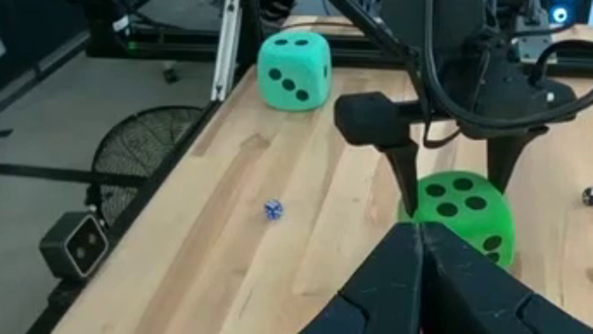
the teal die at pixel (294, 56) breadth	9 centimetres.
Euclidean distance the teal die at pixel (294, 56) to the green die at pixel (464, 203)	34 centimetres.
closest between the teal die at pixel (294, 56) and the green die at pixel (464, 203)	The green die.
